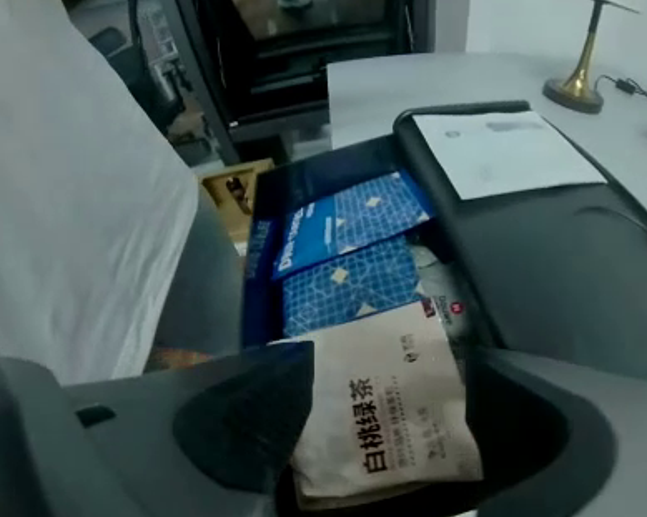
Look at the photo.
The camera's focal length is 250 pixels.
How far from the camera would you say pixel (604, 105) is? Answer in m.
~0.243 meters
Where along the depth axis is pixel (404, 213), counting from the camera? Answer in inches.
~6.4 inches
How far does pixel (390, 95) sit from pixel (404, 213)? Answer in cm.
~34.6 centimeters
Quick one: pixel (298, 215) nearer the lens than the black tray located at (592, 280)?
no
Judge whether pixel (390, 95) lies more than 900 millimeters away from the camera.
no
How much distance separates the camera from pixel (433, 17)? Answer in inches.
~23.8 inches
